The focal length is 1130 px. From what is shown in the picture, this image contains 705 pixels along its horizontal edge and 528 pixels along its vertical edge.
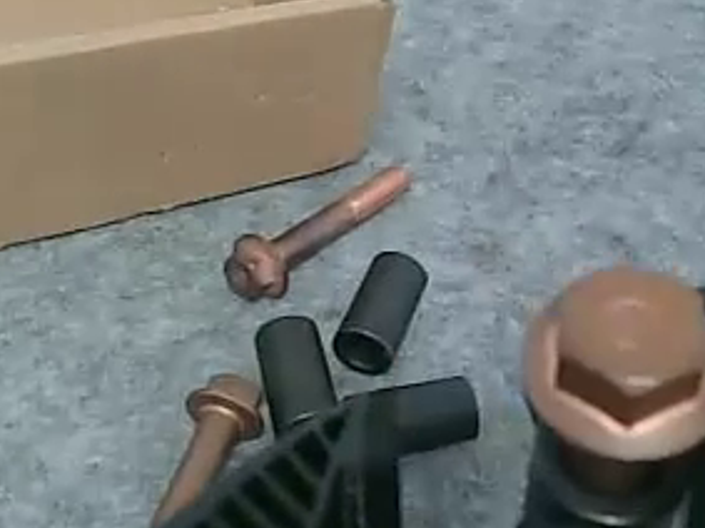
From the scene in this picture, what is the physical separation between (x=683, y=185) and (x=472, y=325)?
9.1 cm

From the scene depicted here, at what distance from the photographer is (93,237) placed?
29.6 centimetres

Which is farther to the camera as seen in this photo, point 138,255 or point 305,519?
point 138,255

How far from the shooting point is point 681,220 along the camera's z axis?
32.6 cm

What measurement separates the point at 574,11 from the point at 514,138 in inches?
2.46

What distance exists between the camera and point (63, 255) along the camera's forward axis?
29.1 cm

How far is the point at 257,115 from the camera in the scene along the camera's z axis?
295 millimetres

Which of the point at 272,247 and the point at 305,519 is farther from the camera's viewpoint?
the point at 272,247

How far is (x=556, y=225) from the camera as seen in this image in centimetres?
31.2

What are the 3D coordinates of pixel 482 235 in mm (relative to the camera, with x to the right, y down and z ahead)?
(35, -8, 303)

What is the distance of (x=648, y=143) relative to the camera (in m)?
0.338

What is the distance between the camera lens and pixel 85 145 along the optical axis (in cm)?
28.1

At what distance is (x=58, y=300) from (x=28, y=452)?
0.134 feet

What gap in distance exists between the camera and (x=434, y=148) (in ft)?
1.029

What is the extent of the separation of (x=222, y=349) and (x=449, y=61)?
114 mm

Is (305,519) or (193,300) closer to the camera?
(305,519)

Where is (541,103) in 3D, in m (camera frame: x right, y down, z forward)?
(0.057, -0.048, 0.334)

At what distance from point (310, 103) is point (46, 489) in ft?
0.379

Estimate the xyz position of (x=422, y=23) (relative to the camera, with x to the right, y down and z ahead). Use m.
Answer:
(0.021, -0.072, 0.337)

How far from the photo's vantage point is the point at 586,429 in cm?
10.0
